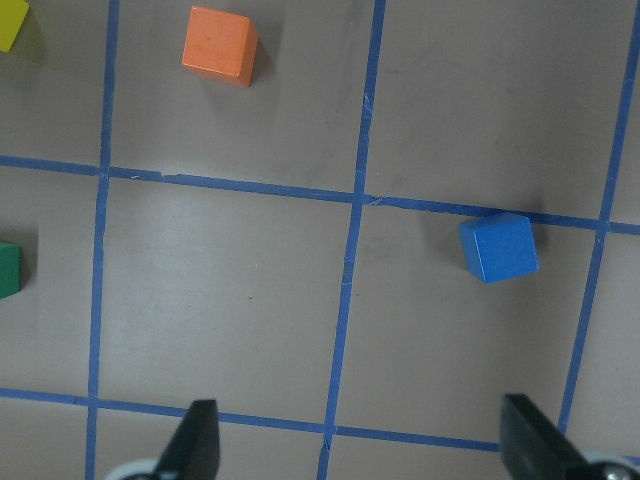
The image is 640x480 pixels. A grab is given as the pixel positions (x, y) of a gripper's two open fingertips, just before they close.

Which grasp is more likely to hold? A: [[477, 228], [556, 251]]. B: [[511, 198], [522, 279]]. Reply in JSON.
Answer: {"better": "B", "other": "finger_hits_object"}

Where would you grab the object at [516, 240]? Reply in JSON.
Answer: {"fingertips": [[479, 201], [506, 287]]}

